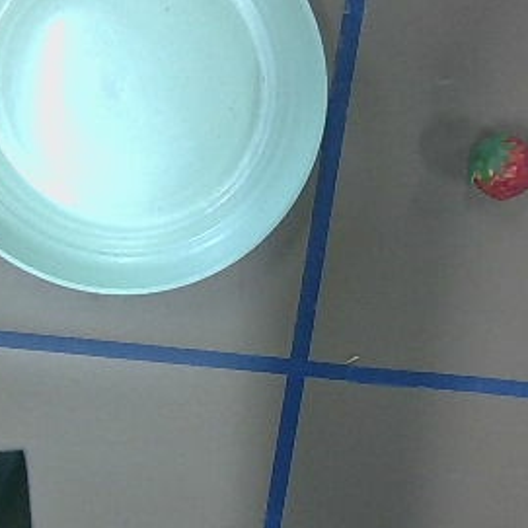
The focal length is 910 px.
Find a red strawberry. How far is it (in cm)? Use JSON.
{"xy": [503, 164], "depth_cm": 43.7}
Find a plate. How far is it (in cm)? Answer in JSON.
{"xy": [117, 80], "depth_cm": 44.2}
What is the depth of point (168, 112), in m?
0.447
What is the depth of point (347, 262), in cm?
48.0
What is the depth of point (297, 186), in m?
0.441
